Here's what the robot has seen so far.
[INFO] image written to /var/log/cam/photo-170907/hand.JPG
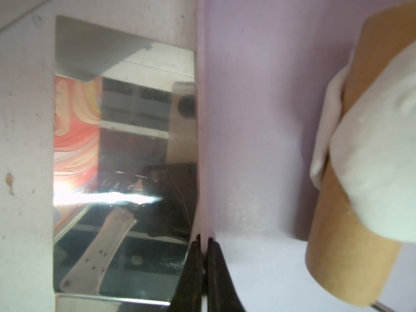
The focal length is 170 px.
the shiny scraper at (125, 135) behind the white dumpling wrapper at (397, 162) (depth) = 28 mm
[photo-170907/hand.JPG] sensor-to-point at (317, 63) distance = 82 mm
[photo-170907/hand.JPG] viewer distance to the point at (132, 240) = 93 mm
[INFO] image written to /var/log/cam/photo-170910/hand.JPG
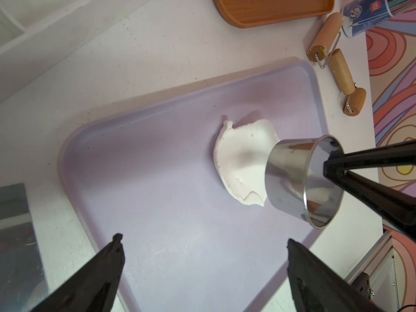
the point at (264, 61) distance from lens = 256 mm
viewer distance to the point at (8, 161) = 118 mm
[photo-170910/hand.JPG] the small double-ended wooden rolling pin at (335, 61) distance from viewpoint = 338 mm
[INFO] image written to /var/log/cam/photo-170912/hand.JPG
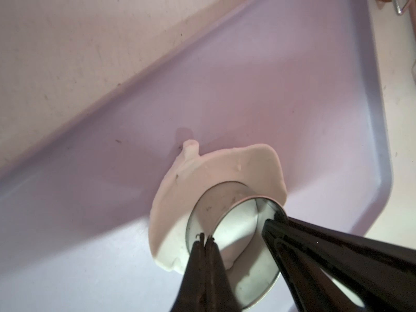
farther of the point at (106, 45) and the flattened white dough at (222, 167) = the flattened white dough at (222, 167)
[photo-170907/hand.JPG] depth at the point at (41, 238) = 91 mm
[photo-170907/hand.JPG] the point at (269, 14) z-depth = 76 mm
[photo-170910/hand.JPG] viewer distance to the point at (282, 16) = 273 mm
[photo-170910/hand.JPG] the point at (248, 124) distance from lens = 222 mm
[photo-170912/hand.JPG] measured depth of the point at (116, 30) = 83 mm
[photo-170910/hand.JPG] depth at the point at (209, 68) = 205 mm
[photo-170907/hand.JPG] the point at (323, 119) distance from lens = 77 mm
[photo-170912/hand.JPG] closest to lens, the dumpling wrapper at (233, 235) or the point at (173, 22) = the point at (173, 22)
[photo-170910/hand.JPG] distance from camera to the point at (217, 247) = 207 mm
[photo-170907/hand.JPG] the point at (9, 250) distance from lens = 91 mm
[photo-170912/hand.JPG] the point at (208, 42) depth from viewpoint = 103 mm
